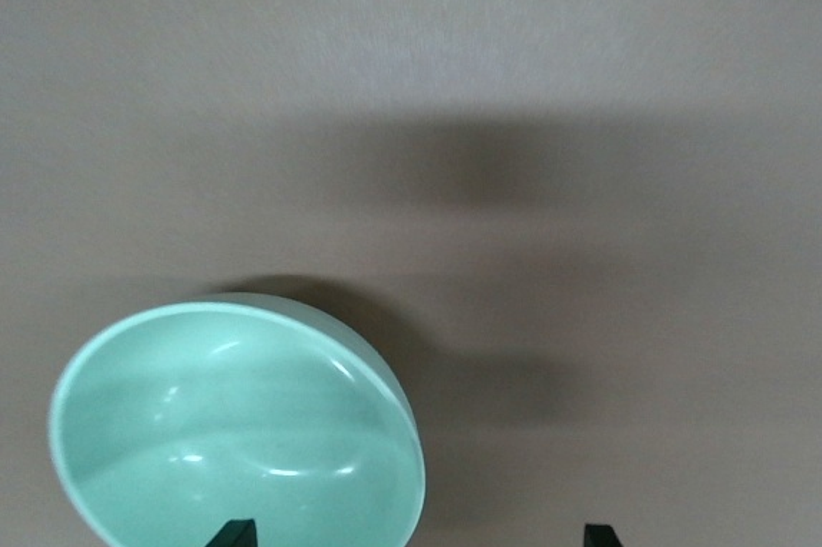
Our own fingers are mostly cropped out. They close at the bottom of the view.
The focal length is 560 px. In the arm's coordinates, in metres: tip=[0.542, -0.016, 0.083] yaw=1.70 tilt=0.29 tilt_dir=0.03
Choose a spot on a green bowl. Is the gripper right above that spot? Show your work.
Green bowl: pixel (242, 431)
Where the gripper would land: (440, 390)
Error right in the image: about -0.091 m
Error up in the image: about -0.020 m
Image right, in the arm's axes = (cos(yaw), sin(yaw)) = (cos(1.70), sin(1.70)) = (-0.129, 0.992)
Image up, in the arm's axes = (-sin(yaw), cos(yaw)) = (-0.992, -0.129)
Move = error right * image right + error up * image up = -0.091 * (-0.129, 0.992) + (-0.020) * (-0.992, -0.129) = (0.032, -0.088) m
New position = tip + move = (0.542, -0.016) + (0.032, -0.088) = (0.574, -0.104) m
Distance to move = sqrt(0.032^2 + (-0.088)^2) = 0.094 m
Lined up (within 0.02 m)? 0.094 >= 0.02, so no
